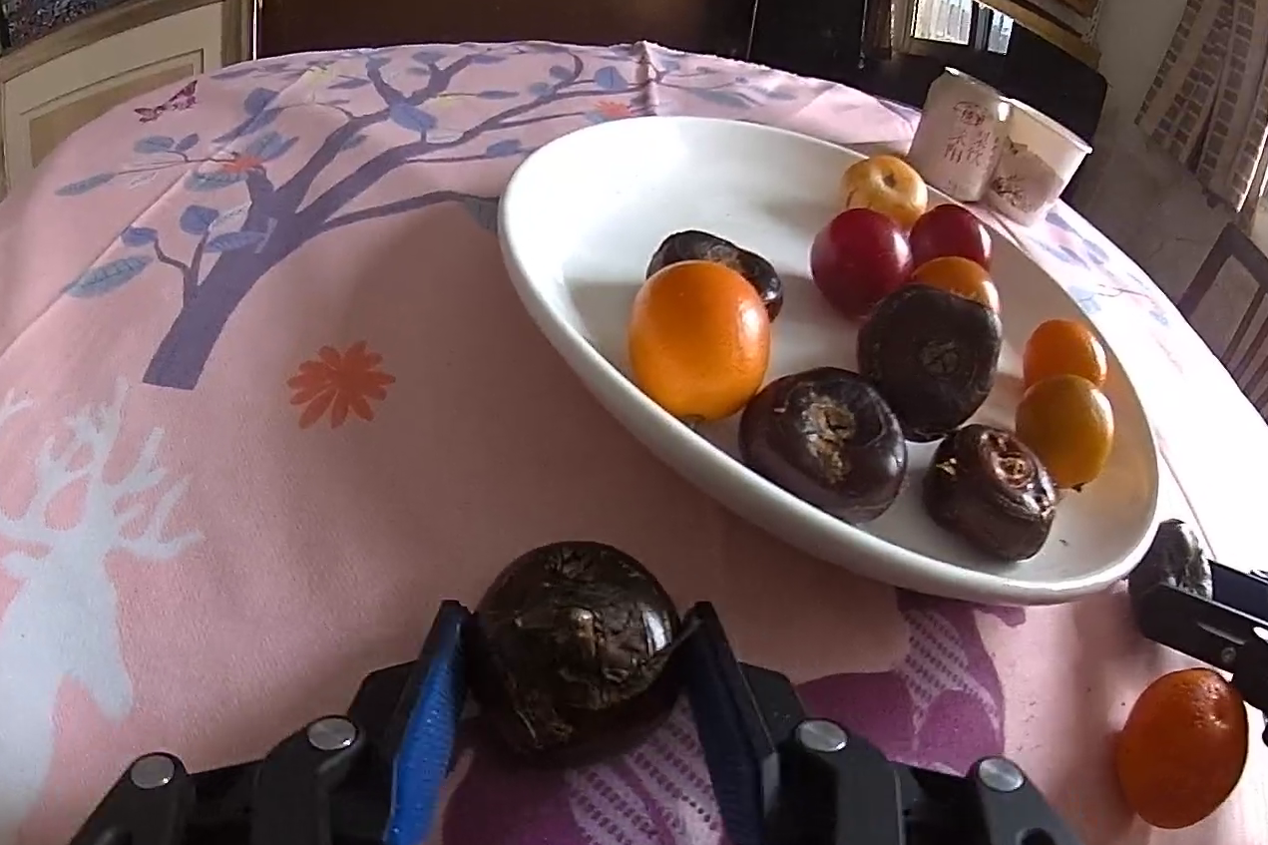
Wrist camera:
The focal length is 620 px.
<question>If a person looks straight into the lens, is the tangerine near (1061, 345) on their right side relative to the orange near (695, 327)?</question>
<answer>no</answer>
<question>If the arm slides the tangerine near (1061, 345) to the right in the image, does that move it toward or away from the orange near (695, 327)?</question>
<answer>away from</answer>
